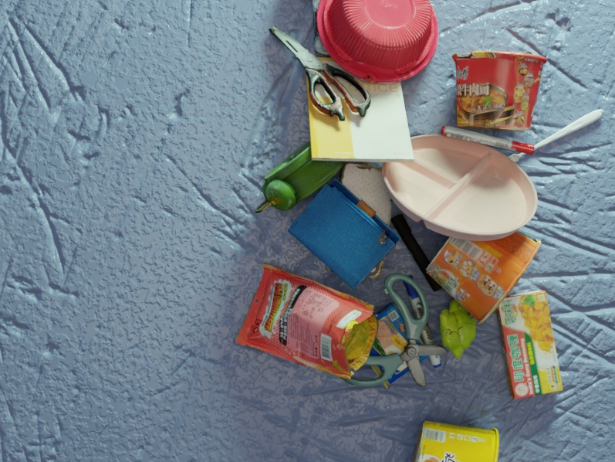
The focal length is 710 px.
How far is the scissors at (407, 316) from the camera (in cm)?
103.1
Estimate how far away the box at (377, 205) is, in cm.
106.9
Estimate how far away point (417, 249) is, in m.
1.08
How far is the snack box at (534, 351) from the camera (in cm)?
109.3
